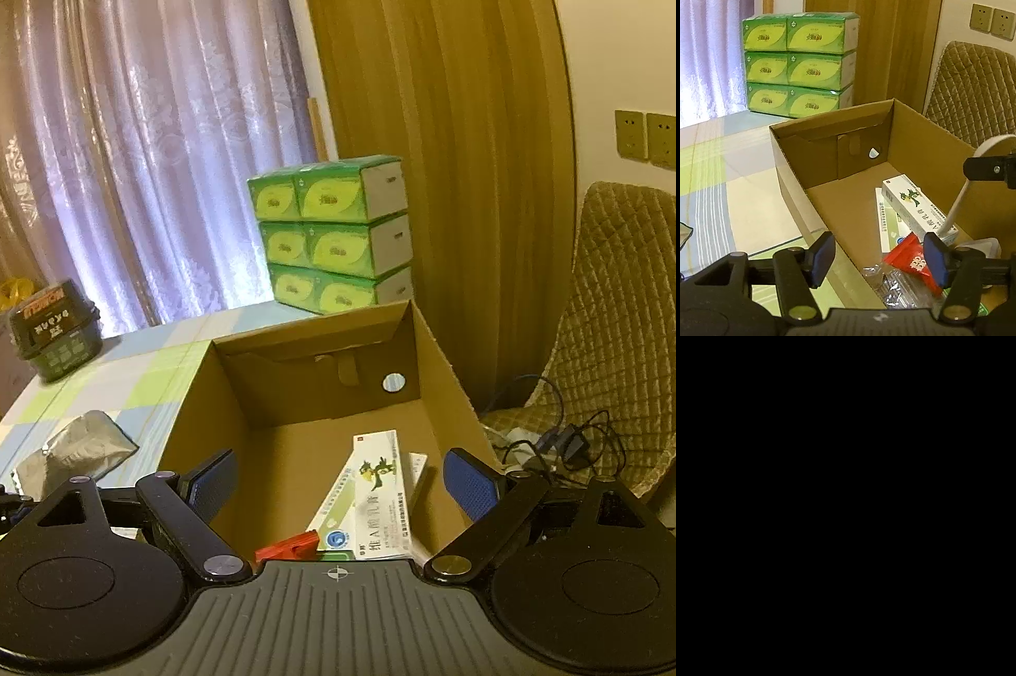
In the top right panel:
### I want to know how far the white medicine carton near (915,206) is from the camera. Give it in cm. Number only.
34.3

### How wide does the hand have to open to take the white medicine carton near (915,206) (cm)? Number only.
4.4

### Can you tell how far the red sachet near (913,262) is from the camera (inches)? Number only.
9.8

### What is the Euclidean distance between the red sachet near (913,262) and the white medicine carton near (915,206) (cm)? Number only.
10.5

